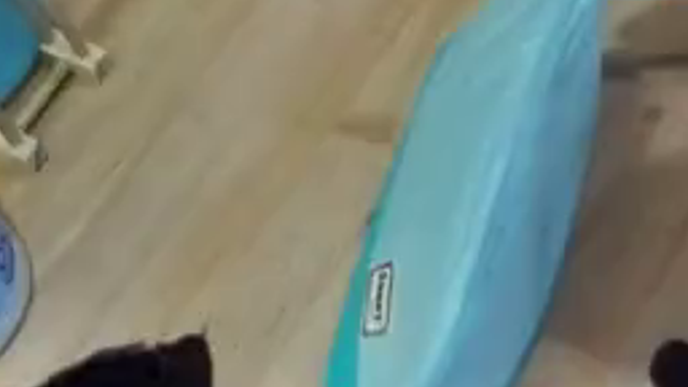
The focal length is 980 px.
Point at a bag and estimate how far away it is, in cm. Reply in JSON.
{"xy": [490, 200], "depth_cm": 38.6}
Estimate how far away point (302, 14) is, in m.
0.564
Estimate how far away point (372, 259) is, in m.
0.448
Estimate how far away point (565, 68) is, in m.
0.411
